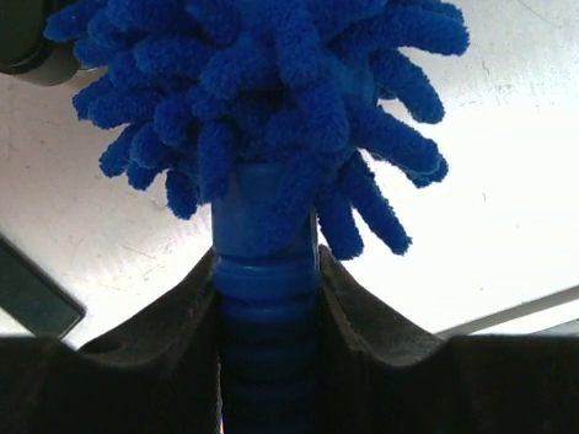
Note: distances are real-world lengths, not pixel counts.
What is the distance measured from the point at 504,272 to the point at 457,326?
0.031 metres

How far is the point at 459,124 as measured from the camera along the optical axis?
7.35 inches

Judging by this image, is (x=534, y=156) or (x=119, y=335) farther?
(x=534, y=156)

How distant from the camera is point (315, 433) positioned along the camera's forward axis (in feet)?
0.377

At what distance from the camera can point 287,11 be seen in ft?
0.295

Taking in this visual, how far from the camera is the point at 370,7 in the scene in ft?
0.290

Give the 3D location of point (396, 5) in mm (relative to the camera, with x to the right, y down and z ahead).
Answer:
(22, -43, 97)

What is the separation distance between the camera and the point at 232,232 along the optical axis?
0.108 metres

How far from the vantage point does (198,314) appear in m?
0.090

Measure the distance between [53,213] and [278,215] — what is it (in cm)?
13.9

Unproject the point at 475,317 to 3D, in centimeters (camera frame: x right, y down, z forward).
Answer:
(8.1, 4.4, 21.6)

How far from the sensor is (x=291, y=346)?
0.362 feet

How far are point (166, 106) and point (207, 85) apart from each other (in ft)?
0.040

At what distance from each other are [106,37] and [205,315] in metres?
0.062

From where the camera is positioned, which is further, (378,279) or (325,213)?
(378,279)

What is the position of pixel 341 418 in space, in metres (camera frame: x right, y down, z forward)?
(0.009, 0.036, 0.087)

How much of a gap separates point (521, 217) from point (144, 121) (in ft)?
0.521

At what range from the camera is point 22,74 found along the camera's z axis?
130 mm

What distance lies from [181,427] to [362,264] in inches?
5.89

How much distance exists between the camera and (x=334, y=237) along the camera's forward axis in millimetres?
111

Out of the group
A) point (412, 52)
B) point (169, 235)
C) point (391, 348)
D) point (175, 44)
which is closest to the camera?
point (391, 348)

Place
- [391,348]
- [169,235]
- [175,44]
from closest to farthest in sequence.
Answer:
[391,348], [175,44], [169,235]

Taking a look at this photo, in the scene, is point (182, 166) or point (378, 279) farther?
point (378, 279)
